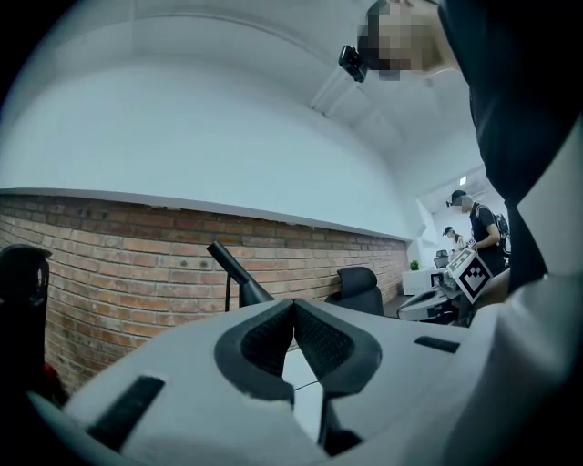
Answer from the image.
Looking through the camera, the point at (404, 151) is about 186.4 cm away.
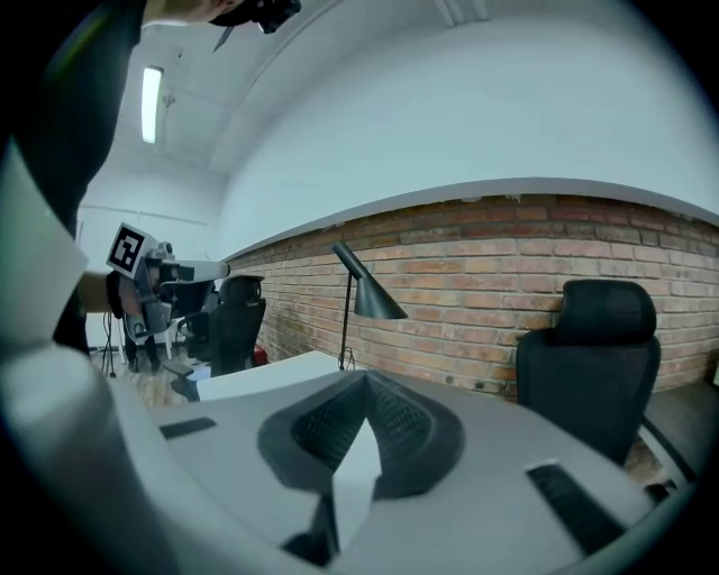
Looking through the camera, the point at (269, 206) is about 113.6 cm away.
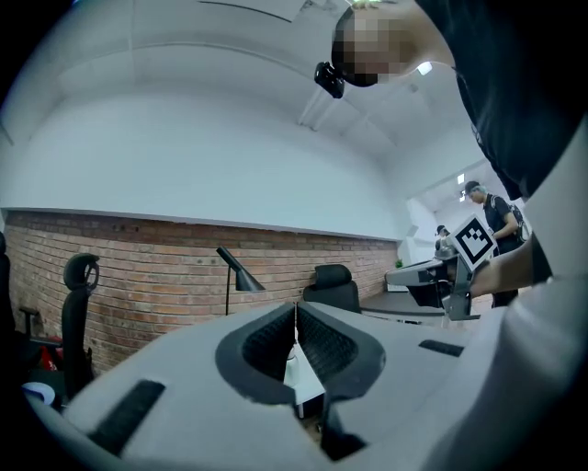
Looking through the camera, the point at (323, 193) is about 124.2 cm away.
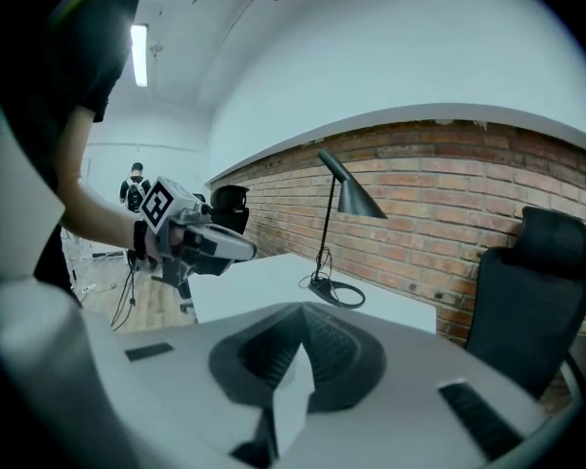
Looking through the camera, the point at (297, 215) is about 92.2 cm away.
